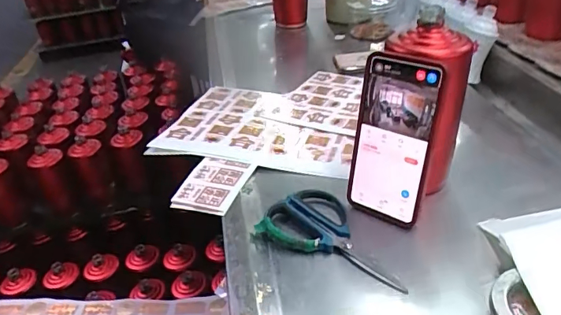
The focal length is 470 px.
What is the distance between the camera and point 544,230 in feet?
1.386

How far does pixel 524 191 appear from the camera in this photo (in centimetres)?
53.3

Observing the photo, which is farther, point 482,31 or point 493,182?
point 482,31

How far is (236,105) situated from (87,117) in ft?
2.059

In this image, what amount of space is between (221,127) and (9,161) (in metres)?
0.744

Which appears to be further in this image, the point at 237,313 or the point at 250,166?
the point at 250,166

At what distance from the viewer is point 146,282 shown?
1.019 metres

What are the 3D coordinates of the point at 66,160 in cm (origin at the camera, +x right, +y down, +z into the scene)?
(-51.6, 0.7, 113.3)

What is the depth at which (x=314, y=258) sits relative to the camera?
1.509ft

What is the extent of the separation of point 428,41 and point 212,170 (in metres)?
0.291

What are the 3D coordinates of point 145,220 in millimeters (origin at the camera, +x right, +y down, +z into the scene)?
(-337, 158, 1172)

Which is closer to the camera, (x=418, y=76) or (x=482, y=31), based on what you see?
(x=418, y=76)

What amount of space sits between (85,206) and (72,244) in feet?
0.350

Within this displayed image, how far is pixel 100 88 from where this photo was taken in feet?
4.597

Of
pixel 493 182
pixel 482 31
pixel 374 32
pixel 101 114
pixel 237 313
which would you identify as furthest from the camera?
pixel 101 114

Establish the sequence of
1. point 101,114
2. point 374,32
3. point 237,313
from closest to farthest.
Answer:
point 237,313 < point 374,32 < point 101,114

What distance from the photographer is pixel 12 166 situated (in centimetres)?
114.3

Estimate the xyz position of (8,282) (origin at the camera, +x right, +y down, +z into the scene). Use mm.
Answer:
(-606, 278, 1045)

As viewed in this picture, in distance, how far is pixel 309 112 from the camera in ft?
2.377

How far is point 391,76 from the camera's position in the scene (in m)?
0.458

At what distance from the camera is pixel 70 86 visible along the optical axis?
1414 mm

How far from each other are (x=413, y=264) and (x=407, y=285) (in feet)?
0.094

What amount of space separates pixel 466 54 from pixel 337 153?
21.3 centimetres
